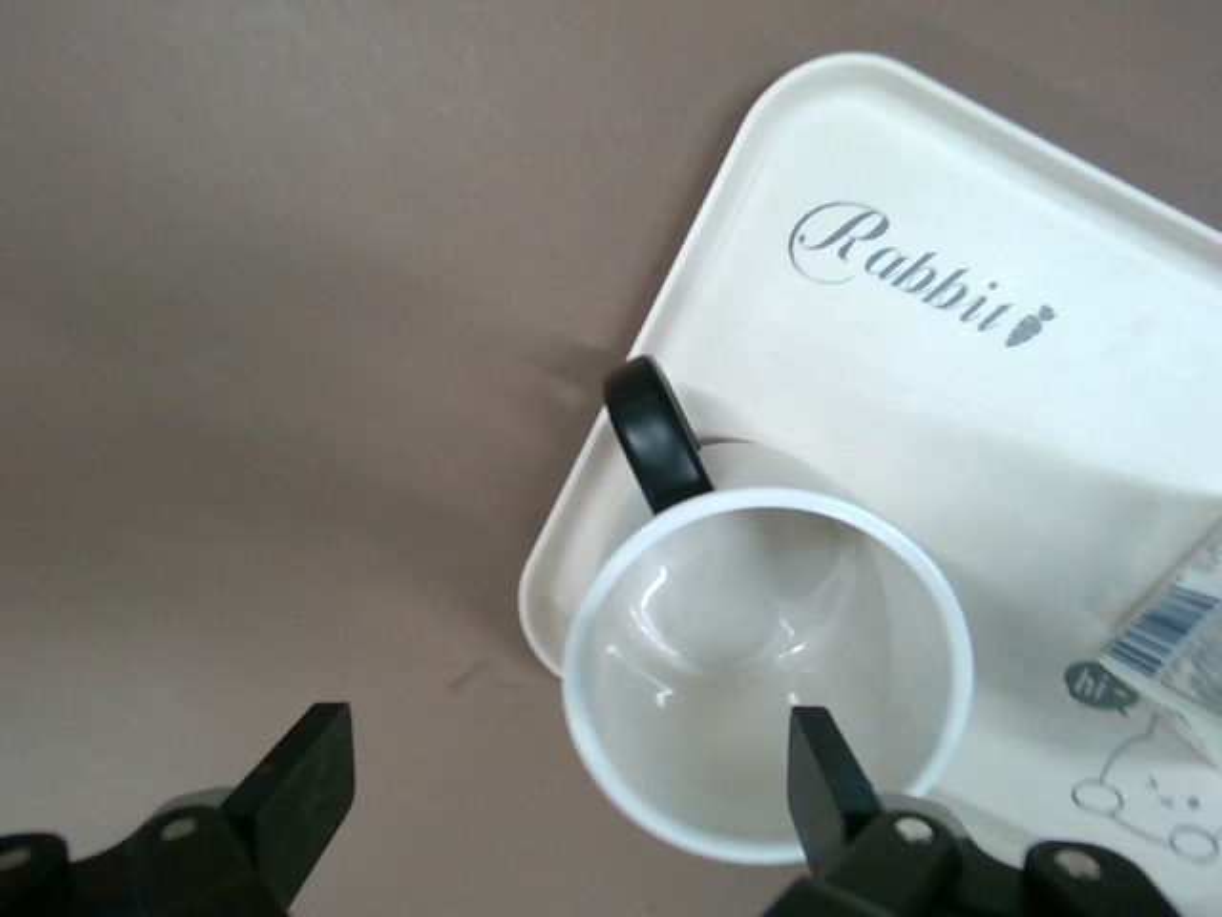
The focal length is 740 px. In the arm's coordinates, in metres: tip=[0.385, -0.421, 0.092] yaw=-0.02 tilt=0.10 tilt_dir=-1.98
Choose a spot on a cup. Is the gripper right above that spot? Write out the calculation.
Cup: pixel (760, 597)
Going straight down, the gripper lands at: (575, 719)
Gap right in the image ≈ 0.056 m
Gap up in the image ≈ -0.002 m
Image right, in the arm's axes = (cos(yaw), sin(yaw)) = (cos(-0.02), sin(-0.02)) = (1.000, -0.020)
Image up, in the arm's axes = (-sin(yaw), cos(yaw)) = (0.020, 1.000)
Move = gap right × image right + gap up × image up = 0.056 × (1.000, -0.020) + (-0.002) × (0.020, 1.000) = (0.056, -0.003) m
New position = tip + move = (0.385, -0.421) + (0.056, -0.003) = (0.441, -0.424) m
Length of the move = √(0.056² + (-0.003)²) = 0.056 m
Lined up (within 0.02 m)? 0.056 ≥ 0.02, so no
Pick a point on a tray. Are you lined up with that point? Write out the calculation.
Tray: pixel (919, 300)
Going straight down, the gripper lands at: (575, 719)
Gap right in the image ≈ 0.105 m
Gap up in the image ≈ 0.098 m
Image right, in the arm's axes = (cos(yaw), sin(yaw)) = (cos(-0.02), sin(-0.02)) = (1.000, -0.020)
Image up, in the arm's axes = (-sin(yaw), cos(yaw)) = (0.020, 1.000)
Move = gap right × image right + gap up × image up = 0.105 × (1.000, -0.020) + 0.098 × (0.020, 1.000) = (0.107, 0.096) m
New position = tip + move = (0.385, -0.421) + (0.107, 0.096) = (0.492, -0.325) m
Length of the move = √(0.107² + 0.096²) = 0.144 m
Lined up (within 0.02 m)? 0.144 ≥ 0.02, so no
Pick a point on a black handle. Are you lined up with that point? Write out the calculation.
Black handle: pixel (655, 434)
Going straight down, the gripper lands at: (575, 719)
Gap right in the image ≈ 0.020 m
Gap up in the image ≈ 0.066 m
Image right, in the arm's axes = (cos(yaw), sin(yaw)) = (cos(-0.02), sin(-0.02)) = (1.000, -0.020)
Image up, in the arm's axes = (-sin(yaw), cos(yaw)) = (0.020, 1.000)
Move = gap right × image right + gap up × image up = 0.020 × (1.000, -0.020) + 0.066 × (0.020, 1.000) = (0.021, 0.066) m
New position = tip + move = (0.385, -0.421) + (0.021, 0.066) = (0.406, -0.355) m
Length of the move = √(0.021² + 0.066²) = 0.069 m
Lined up (within 0.02 m)? 0.069 ≥ 0.02, so no
